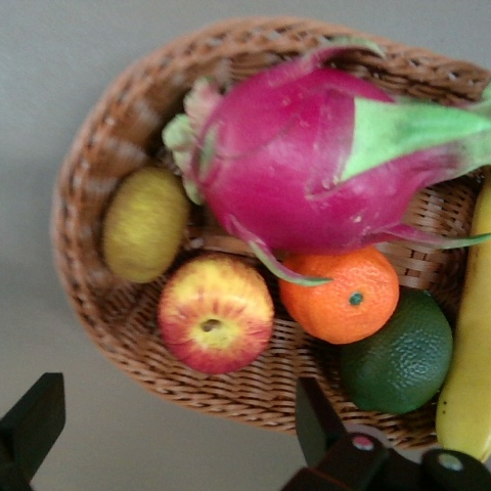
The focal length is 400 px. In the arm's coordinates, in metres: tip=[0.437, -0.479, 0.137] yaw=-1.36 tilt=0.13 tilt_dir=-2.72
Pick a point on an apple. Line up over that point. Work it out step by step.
Apple: at (215, 309)
Where the gripper would land: (184, 333)
Gap right in the picture: about 0.019 m
Gap up in the picture: about 0.015 m
Picture right, in the arm's axes = (cos(yaw), sin(yaw)) = (cos(-1.36), sin(-1.36)) = (0.209, -0.978)
Picture up, in the arm's axes = (-sin(yaw), cos(yaw)) = (0.978, 0.209)
Move = gap right * picture right + gap up * picture up = 0.019 * (0.209, -0.978) + 0.015 * (0.978, 0.209) = (0.019, -0.015) m
Goal = tip + move = (0.437, -0.479) + (0.019, -0.015) = (0.456, -0.494) m
Distance to move = sqrt(0.019^2 + (-0.015)^2) = 0.024 m
Lined up to begin with (within 0.02 m)? 0.024 >= 0.02, so no
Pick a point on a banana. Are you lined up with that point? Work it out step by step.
Banana: at (474, 398)
Where the gripper would land: (184, 333)
Gap right in the picture: about 0.179 m
Gap up in the picture: about -0.049 m
Picture right, in the arm's axes = (cos(yaw), sin(yaw)) = (cos(-1.36), sin(-1.36)) = (0.209, -0.978)
Picture up, in the arm's axes = (-sin(yaw), cos(yaw)) = (0.978, 0.209)
Move = gap right * picture right + gap up * picture up = 0.179 * (0.209, -0.978) + (-0.049) * (0.978, 0.209) = (-0.011, -0.185) m
Goal = tip + move = (0.437, -0.479) + (-0.011, -0.185) = (0.426, -0.664) m
Distance to move = sqrt((-0.011)^2 + (-0.185)^2) = 0.185 m
Lined up (within 0.02 m)? 0.185 >= 0.02, so no
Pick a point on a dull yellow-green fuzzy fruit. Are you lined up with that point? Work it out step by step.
Dull yellow-green fuzzy fruit: at (146, 217)
Where the gripper would land: (184, 333)
Gap right in the picture: about -0.017 m
Gap up in the picture: about 0.068 m
Picture right, in the arm's axes = (cos(yaw), sin(yaw)) = (cos(-1.36), sin(-1.36)) = (0.209, -0.978)
Picture up, in the arm's axes = (-sin(yaw), cos(yaw)) = (0.978, 0.209)
Move = gap right * picture right + gap up * picture up = -0.017 * (0.209, -0.978) + 0.068 * (0.978, 0.209) = (0.063, 0.031) m
Goal = tip + move = (0.437, -0.479) + (0.063, 0.031) = (0.500, -0.448) m
Distance to move = sqrt(0.063^2 + 0.031^2) = 0.070 m
Lined up (within 0.02 m)? 0.070 >= 0.02, so no
